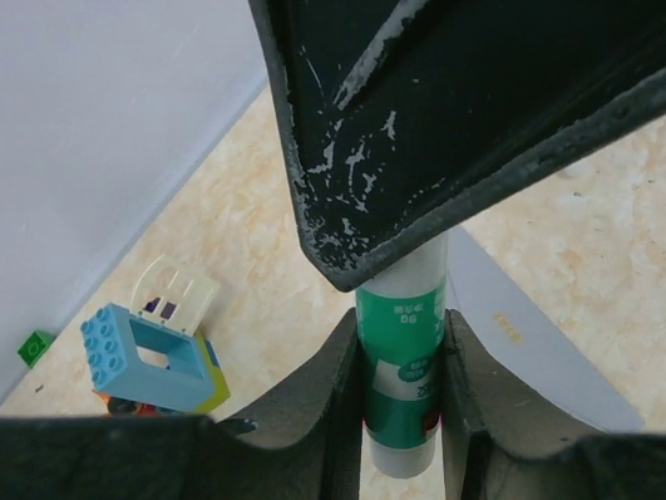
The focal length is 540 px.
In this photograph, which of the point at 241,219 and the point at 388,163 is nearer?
the point at 388,163

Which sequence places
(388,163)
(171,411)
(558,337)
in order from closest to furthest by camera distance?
(388,163), (558,337), (171,411)

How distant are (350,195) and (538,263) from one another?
0.363 m

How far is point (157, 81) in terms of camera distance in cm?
62.6

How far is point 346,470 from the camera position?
0.318ft

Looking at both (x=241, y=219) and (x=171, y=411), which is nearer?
(x=171, y=411)

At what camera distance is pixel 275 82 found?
84mm

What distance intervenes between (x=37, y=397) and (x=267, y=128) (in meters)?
0.380

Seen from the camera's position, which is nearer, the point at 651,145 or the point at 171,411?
the point at 651,145

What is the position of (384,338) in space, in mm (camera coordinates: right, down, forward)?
(11, 18, 112)

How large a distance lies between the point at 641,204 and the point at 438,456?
247 mm

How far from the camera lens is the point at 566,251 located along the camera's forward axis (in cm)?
40.6

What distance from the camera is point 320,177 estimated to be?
0.296 ft

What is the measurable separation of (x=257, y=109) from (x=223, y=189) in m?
0.107

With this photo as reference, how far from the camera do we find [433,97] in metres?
0.069

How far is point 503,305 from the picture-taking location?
41.1 centimetres

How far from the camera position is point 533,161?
0.060m

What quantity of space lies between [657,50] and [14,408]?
71.4 cm

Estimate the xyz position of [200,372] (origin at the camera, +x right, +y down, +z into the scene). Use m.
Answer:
(-0.113, 0.106, 0.487)

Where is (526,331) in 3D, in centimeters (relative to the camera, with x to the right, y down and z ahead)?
(14.6, 6.1, 39.4)

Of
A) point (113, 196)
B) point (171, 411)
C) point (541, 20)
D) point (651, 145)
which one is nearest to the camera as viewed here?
point (541, 20)

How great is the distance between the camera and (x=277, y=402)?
3.43 inches
